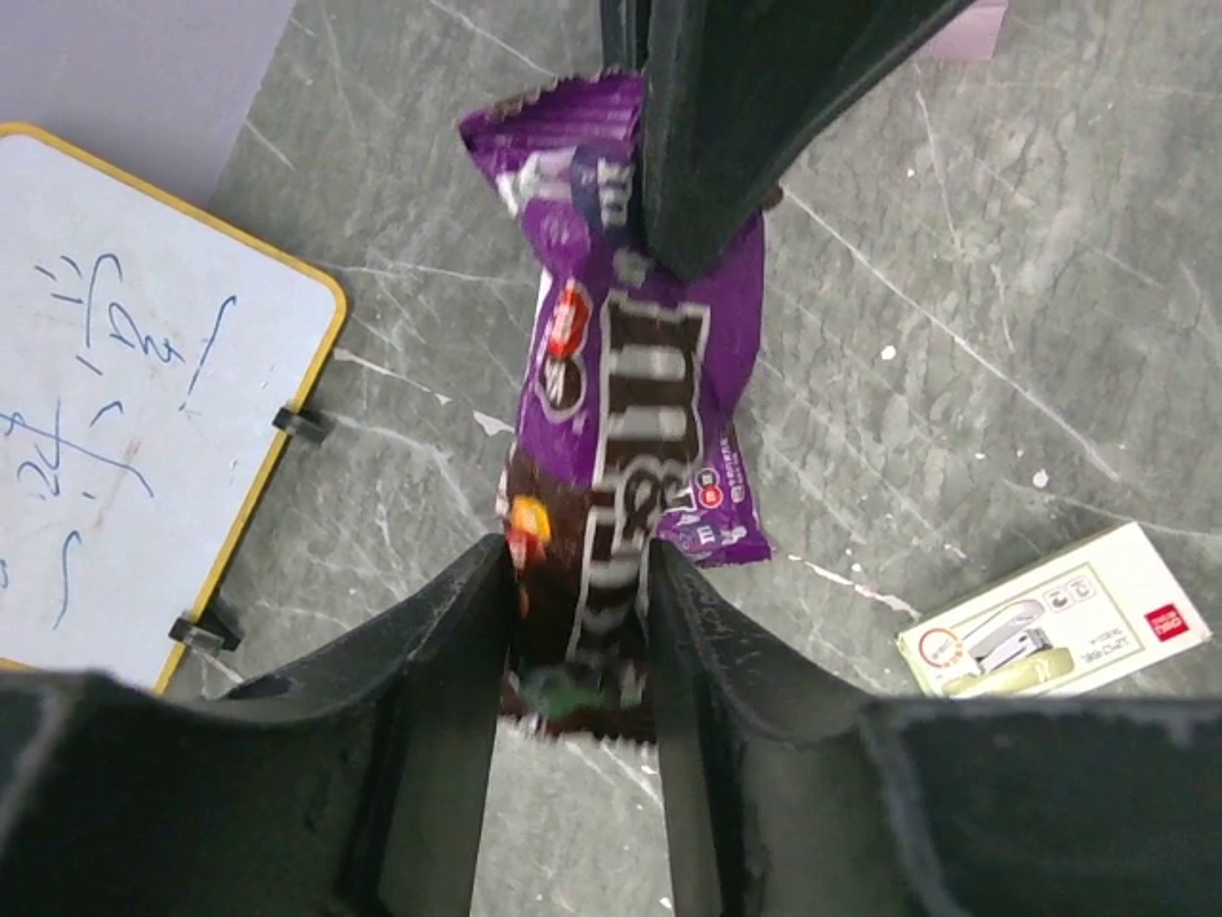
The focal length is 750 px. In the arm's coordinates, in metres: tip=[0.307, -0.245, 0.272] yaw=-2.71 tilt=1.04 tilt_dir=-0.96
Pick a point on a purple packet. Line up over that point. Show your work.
Purple packet: pixel (711, 520)
Where the gripper would land: (615, 557)
Offset right in the image ≈ -0.024 m (measured parallel to the ground, though from here the point appears right of the landing spot)
Offset up in the image ≈ 0.023 m
Image right, in the arm's axes = (cos(yaw), sin(yaw)) = (cos(-2.71), sin(-2.71)) = (-0.908, -0.418)
Image up, in the arm's axes = (-sin(yaw), cos(yaw)) = (0.418, -0.908)
Move = offset right × image right + offset up × image up = -0.024 × (-0.908, -0.418) + 0.023 × (0.418, -0.908) = (0.031, -0.011) m
Target = tip + move = (0.307, -0.245) + (0.031, -0.011) = (0.338, -0.256) m
Distance to move = √(0.031² + (-0.011)²) = 0.033 m
Lined up before moving (within 0.02 m)? 0.033 ≥ 0.02, so no
